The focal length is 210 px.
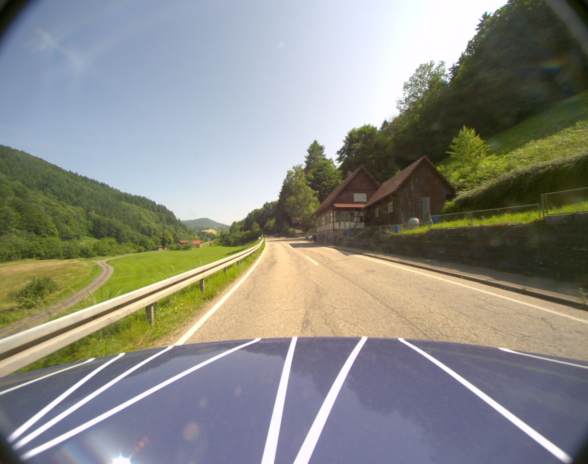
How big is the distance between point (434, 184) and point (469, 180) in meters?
3.35

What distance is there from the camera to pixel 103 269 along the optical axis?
7009 cm

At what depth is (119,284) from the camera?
43791 mm

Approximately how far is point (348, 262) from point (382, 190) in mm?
10420

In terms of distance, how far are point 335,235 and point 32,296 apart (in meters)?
44.2

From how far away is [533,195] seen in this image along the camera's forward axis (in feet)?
30.6

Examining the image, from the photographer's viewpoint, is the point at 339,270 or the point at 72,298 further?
the point at 72,298

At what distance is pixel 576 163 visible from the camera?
742cm

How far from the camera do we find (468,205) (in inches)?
513

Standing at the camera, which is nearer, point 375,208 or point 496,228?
point 496,228

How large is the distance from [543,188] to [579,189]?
2.95 ft

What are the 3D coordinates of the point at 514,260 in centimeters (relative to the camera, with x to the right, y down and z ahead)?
(672, 80, 633)

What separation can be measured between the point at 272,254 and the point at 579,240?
1474 cm

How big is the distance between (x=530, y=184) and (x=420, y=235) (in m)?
4.78

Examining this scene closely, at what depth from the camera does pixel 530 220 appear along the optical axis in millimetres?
6467

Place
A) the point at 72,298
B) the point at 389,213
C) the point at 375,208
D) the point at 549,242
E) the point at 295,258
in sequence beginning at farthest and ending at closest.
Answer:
1. the point at 72,298
2. the point at 375,208
3. the point at 389,213
4. the point at 295,258
5. the point at 549,242

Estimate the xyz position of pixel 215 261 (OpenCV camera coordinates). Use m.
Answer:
(-25.75, 8.67, 66.54)

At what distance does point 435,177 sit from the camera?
14.1 m

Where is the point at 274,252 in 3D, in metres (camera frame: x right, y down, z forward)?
(-1.90, 1.65, 19.00)

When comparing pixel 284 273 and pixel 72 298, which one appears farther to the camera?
pixel 72 298

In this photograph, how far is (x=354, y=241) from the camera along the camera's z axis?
58.4 feet

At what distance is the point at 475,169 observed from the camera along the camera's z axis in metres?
16.3

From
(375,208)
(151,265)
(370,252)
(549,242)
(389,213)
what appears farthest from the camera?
(151,265)
